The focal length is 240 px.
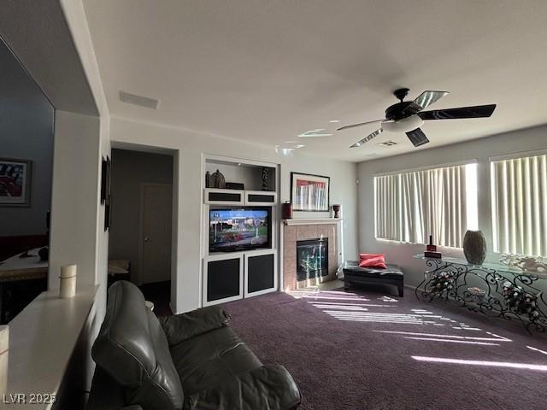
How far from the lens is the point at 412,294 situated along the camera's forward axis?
4.19 metres

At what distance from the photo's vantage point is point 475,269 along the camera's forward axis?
3646 mm

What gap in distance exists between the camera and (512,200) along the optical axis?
3.38 metres

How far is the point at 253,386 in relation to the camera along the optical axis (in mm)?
1167

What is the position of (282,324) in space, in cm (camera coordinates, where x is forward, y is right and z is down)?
(305, 11, 150)

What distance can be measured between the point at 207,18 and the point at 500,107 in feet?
9.94

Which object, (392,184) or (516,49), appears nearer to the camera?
(516,49)

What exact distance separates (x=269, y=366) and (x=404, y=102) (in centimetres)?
221

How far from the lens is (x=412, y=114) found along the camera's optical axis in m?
2.10

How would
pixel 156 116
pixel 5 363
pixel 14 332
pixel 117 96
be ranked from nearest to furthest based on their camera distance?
pixel 5 363
pixel 14 332
pixel 117 96
pixel 156 116

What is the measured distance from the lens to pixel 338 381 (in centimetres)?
204

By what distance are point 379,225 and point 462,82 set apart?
3512 mm

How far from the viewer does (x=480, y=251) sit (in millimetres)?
3354

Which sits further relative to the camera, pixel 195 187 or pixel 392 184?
pixel 392 184

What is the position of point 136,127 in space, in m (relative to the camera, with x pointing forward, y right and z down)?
(3.04, -1.72, -0.97)

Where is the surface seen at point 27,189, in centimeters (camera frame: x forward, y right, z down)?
(338, -343, -22)

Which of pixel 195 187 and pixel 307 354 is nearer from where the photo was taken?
pixel 307 354

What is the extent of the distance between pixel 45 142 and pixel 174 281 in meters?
2.79

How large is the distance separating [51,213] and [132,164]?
2955mm

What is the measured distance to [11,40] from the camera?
1091 millimetres

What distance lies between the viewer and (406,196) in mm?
4711

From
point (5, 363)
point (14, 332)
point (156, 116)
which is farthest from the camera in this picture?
point (156, 116)

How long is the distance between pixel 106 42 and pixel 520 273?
4718mm
